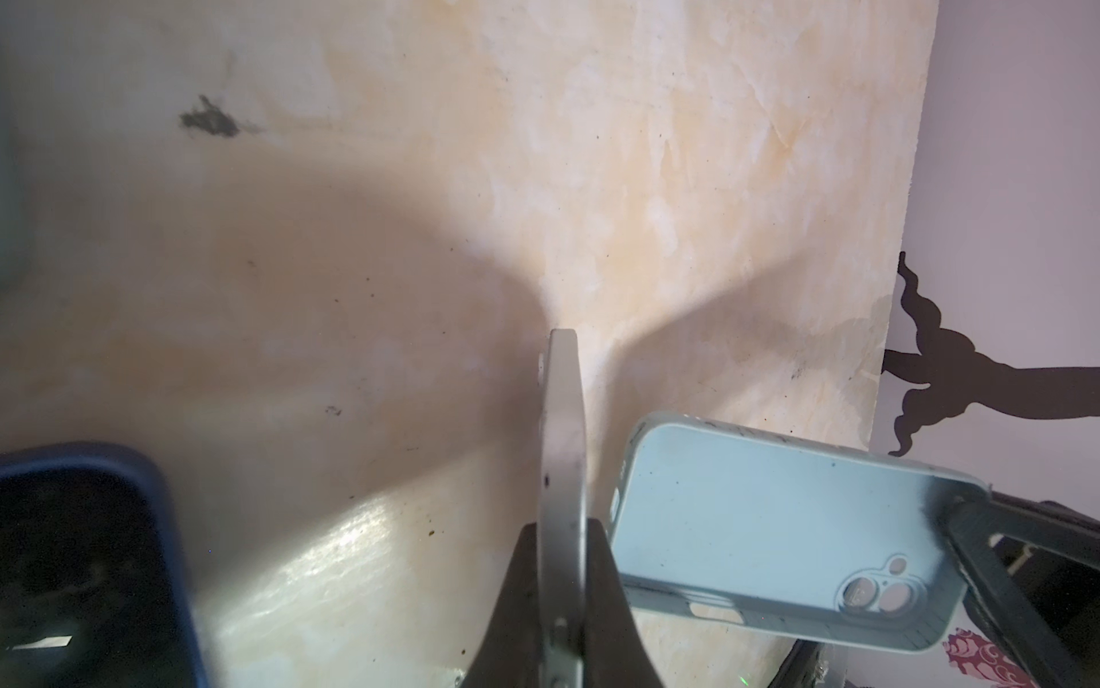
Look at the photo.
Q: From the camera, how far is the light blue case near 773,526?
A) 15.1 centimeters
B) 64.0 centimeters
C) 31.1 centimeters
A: A) 15.1 centimeters
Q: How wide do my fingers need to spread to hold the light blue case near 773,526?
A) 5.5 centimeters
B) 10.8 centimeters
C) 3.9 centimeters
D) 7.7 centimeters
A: D) 7.7 centimeters
